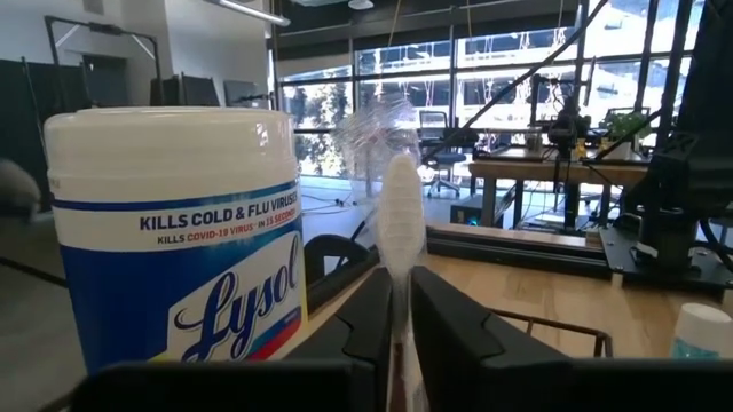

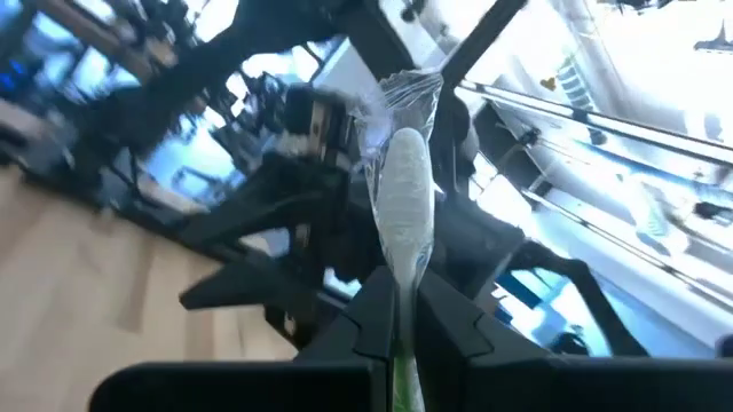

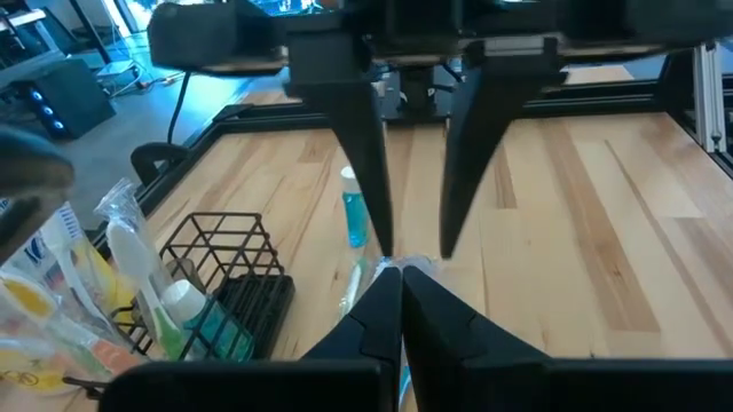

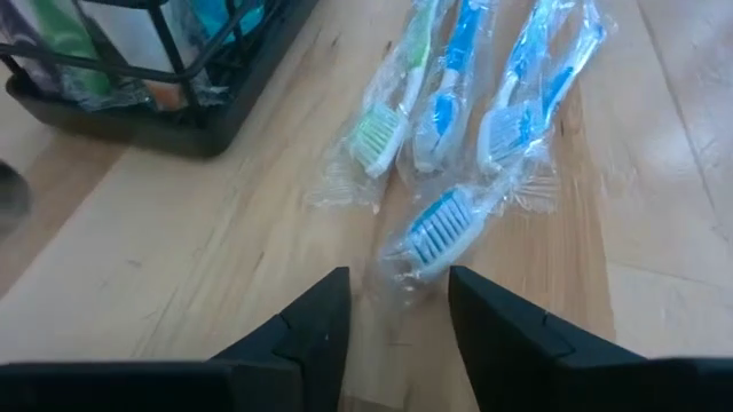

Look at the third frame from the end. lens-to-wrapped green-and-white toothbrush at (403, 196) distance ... 0.10 m
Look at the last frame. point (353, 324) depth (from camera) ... 0.11 m
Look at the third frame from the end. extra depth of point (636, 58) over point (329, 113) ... 2.58 m
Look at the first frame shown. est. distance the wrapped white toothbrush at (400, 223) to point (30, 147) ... 4.71 m
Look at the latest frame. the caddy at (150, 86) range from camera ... 0.12 m
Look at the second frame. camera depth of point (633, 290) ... 4.20 m
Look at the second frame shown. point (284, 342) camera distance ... 0.56 m
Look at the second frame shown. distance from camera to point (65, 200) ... 0.48 m
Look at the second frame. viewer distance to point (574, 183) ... 4.45 m
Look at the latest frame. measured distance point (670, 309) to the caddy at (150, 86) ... 0.18 m
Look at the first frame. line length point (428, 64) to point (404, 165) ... 4.59 m
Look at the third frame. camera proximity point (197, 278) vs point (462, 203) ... point (462, 203)
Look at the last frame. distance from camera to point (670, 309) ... 0.11 m
